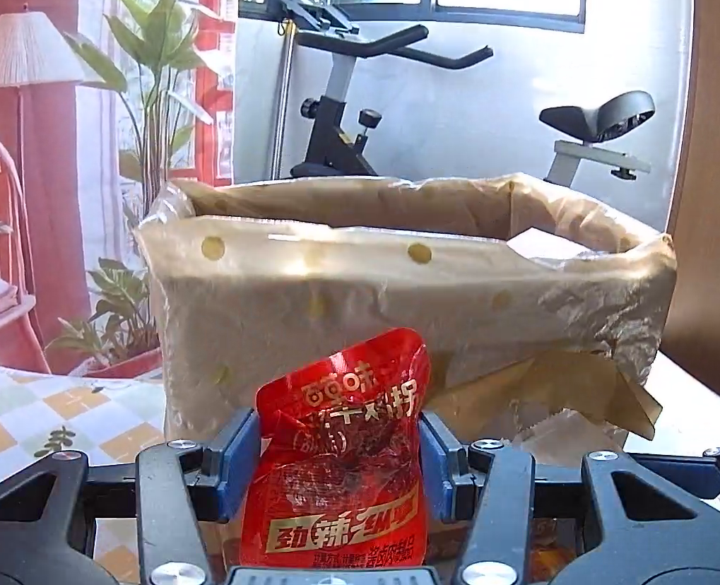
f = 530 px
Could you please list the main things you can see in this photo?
Gripper, red packet, lined container, exercise equipment, plants, lamp
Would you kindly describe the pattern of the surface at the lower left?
Orange and white checks with leaf designs
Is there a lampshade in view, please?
Yes, at the upper left.
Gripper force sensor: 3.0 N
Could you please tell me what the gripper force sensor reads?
3.0 N
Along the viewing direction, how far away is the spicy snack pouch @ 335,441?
About 14.1 cm.
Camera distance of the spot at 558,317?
About 25.8 cm.
